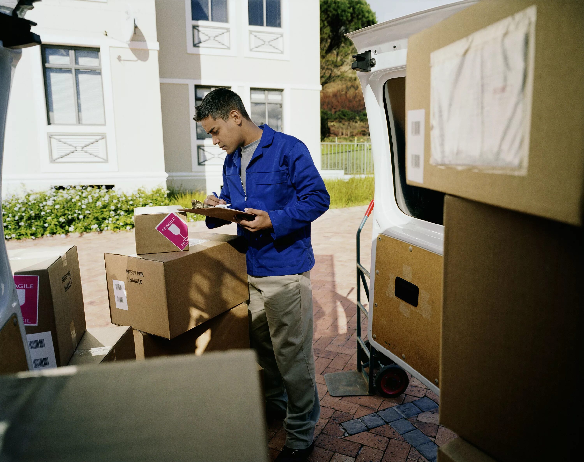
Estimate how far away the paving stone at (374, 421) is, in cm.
268.4
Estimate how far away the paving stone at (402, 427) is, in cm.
262.1
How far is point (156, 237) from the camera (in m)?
2.254
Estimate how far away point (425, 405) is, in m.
2.865
